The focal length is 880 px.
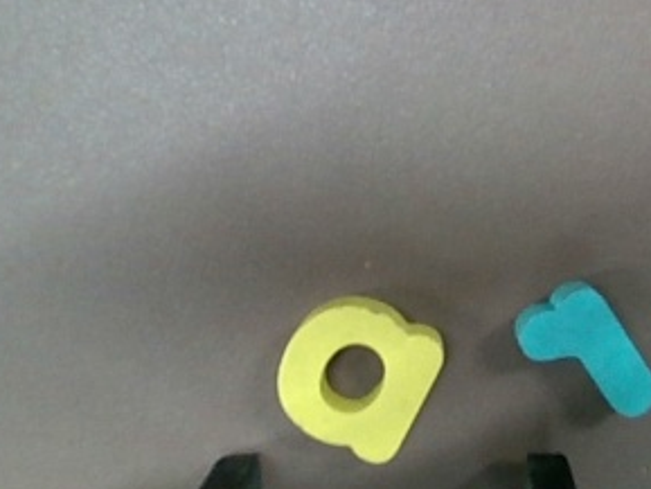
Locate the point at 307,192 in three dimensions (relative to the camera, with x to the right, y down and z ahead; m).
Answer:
(-0.003, -0.009, 0.151)

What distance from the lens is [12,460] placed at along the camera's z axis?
0.526 feet

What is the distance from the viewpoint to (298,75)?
148 millimetres

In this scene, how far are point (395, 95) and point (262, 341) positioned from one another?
48 mm

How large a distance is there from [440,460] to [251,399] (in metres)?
0.04

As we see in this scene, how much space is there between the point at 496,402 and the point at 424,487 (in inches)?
0.78

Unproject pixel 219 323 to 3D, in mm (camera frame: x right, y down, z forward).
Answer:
(-18, 13, 155)

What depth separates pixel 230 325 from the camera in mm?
155

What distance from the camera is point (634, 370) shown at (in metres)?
0.14

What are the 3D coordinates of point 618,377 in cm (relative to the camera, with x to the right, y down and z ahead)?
(5.0, 2.3, 14.5)

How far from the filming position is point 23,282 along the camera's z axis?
0.510 feet

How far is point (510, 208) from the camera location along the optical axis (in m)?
0.15

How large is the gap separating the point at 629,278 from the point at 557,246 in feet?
0.05

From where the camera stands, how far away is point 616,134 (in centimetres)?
14.6

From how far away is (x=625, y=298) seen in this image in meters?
0.15

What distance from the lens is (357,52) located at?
0.481 ft

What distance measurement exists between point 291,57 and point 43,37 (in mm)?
41
